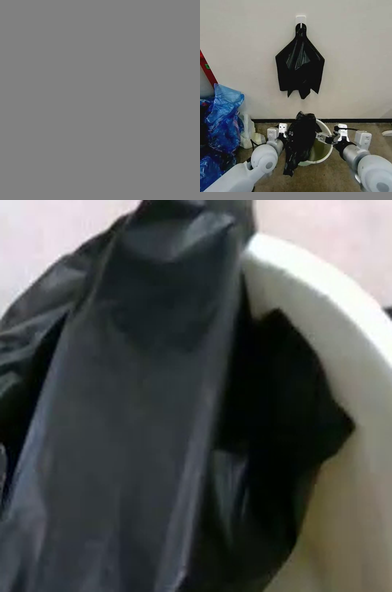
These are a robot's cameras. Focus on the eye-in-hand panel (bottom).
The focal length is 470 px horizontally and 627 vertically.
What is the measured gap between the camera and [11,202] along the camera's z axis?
1.700 ft

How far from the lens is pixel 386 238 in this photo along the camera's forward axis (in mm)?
519

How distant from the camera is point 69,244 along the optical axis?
1.804 ft

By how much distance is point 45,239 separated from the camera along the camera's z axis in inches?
21.61
